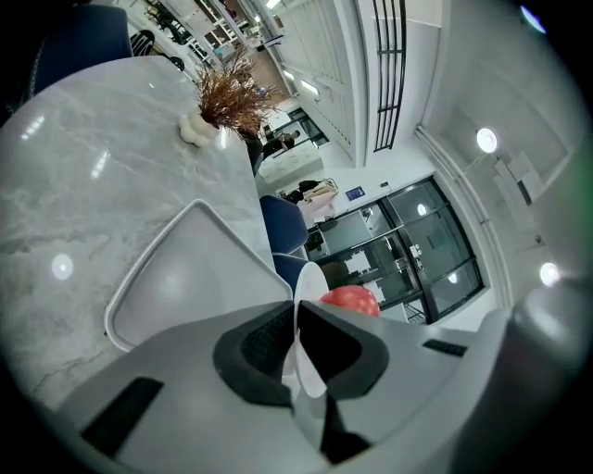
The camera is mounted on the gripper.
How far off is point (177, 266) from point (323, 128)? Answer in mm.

5995 millimeters.

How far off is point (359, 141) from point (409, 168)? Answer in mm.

1747 millimeters.

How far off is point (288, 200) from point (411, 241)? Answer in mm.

3303 millimeters.

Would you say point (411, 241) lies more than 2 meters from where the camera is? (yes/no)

Yes.

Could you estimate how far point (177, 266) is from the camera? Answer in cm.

17.1 centimeters.

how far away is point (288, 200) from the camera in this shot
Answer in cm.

332.7 centimeters.

